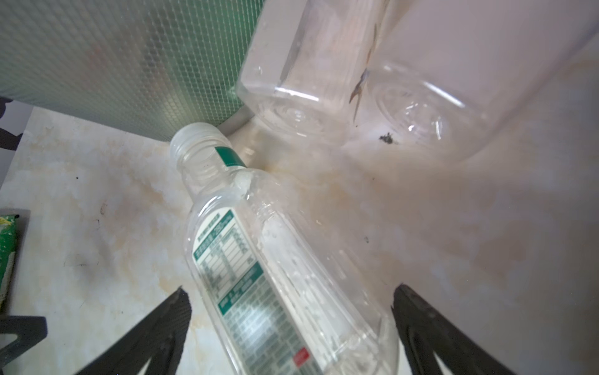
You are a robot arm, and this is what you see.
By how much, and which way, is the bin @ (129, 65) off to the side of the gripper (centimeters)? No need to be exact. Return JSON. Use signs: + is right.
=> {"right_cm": -8}
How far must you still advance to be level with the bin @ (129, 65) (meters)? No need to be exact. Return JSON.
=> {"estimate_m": 0.05}
